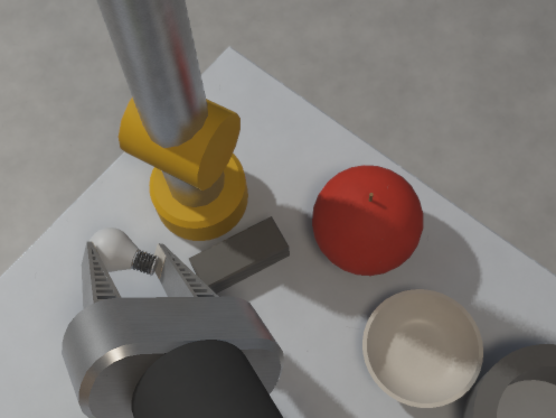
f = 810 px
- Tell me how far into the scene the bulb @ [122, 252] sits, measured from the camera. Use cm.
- Approx. 50.4 cm
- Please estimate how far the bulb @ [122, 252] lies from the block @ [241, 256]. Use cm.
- Approx. 11.8 cm
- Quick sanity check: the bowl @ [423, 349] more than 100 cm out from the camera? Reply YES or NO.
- NO
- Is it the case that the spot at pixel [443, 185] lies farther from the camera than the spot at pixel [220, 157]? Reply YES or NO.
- YES
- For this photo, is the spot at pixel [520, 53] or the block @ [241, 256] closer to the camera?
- The block @ [241, 256]
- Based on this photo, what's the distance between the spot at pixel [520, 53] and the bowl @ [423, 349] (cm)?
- Approx. 100.6 cm
